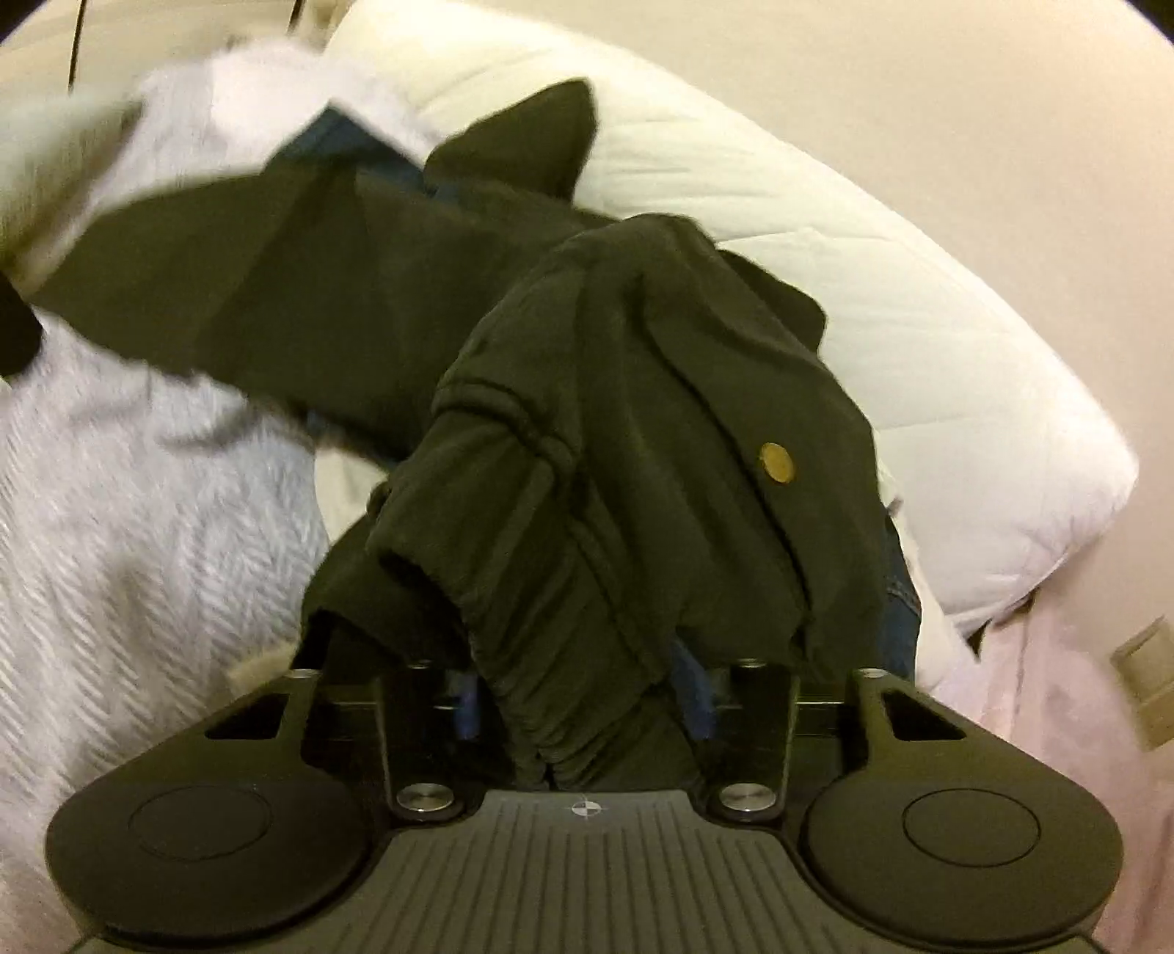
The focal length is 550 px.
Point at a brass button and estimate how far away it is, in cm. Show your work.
Location: (776, 463)
Edge pixels: (766, 443), (789, 482)
Span in the image = sqrt((789 - 766)**2 + (482 - 443)**2) = 45 px
Physical span ~ 1.6 cm
Depth = focal length * physical span / span in the image = 550 * 1.6 / 45 = 19.6 cm
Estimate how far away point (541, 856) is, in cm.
4.8
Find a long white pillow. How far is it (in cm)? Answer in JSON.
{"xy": [881, 329], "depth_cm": 32.9}
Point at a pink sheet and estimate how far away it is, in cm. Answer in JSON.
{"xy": [1028, 698], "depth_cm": 28.5}
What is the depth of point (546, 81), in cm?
43.9
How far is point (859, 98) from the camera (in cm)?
38.9
